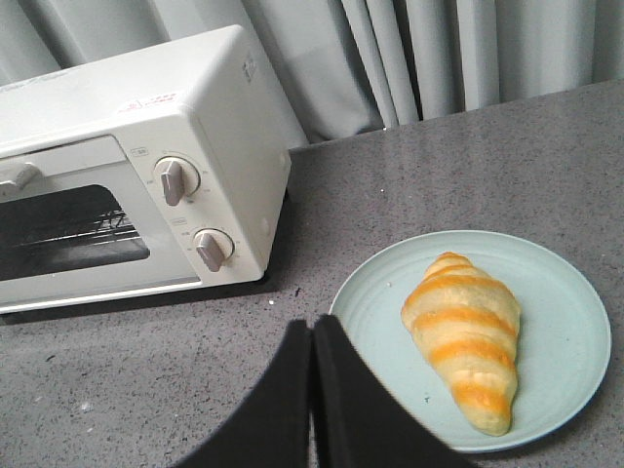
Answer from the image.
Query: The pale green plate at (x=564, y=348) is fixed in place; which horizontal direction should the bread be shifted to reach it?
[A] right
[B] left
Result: [A] right
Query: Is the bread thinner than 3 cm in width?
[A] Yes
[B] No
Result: [B] No
